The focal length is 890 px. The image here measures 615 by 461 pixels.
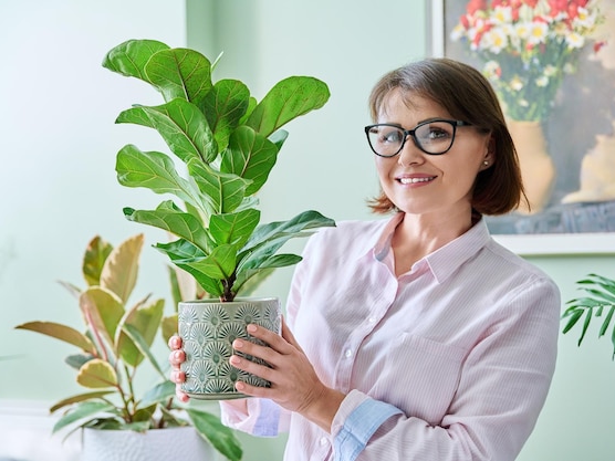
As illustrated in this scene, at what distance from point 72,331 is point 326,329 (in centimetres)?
129

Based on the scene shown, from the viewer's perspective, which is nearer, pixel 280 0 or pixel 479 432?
pixel 479 432

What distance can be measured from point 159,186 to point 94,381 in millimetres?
1410

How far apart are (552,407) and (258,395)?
1.52 metres

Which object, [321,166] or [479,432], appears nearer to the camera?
[479,432]

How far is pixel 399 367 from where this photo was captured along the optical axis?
1.57 m

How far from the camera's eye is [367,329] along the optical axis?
5.35 ft

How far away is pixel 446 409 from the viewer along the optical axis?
1557 mm

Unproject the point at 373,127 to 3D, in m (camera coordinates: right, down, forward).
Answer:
(0.12, -0.19, 1.63)

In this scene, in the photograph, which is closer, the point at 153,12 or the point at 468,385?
the point at 468,385

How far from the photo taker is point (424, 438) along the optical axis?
58.3 inches

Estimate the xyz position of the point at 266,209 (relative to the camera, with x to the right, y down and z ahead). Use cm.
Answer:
(-14, -7, 302)

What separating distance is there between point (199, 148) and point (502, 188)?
0.65 meters

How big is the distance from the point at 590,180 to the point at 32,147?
6.27 feet

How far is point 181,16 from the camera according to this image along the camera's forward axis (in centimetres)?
293

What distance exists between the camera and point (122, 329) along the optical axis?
2646mm

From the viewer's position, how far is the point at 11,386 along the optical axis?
322 centimetres

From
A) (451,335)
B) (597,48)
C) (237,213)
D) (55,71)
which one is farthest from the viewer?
(55,71)

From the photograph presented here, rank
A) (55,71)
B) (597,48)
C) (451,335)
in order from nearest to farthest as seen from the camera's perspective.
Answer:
(451,335) < (597,48) < (55,71)

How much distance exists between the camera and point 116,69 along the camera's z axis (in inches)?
51.4

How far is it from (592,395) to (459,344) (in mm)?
1253

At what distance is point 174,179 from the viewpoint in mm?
1380

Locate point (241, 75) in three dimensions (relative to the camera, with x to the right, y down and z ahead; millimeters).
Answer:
(-225, -530, 3057)
